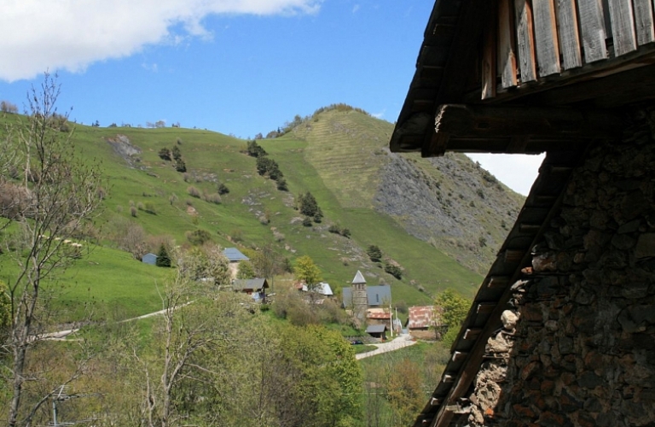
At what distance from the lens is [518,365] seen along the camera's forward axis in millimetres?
4324

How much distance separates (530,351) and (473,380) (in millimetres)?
786

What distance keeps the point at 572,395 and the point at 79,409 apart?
28.0 metres

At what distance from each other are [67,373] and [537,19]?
31390 mm

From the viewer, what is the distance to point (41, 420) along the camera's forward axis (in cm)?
2494

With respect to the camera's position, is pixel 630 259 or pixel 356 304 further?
pixel 356 304

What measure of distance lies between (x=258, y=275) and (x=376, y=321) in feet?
57.3

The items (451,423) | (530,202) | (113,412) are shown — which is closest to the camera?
(530,202)

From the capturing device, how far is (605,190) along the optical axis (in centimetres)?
361

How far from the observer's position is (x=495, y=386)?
180 inches

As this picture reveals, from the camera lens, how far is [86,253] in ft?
44.9

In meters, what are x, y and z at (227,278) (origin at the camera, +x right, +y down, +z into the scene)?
(-7.67, 4.99, 43.88)

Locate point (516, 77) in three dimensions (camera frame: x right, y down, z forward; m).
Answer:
(0.95, -0.69, 2.89)

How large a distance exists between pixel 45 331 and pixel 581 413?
12235mm

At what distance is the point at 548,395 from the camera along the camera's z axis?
4016 millimetres

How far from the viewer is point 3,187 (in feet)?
43.6

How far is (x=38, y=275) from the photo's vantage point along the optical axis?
42.6 feet

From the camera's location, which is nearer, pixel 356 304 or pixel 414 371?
pixel 414 371

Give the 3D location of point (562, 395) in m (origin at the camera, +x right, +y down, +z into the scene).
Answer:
(1.60, 1.24, 3.90)

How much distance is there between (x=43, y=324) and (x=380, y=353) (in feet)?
172

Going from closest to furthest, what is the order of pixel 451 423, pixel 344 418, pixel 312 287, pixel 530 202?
pixel 530 202
pixel 451 423
pixel 344 418
pixel 312 287

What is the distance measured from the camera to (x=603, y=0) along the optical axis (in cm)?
247
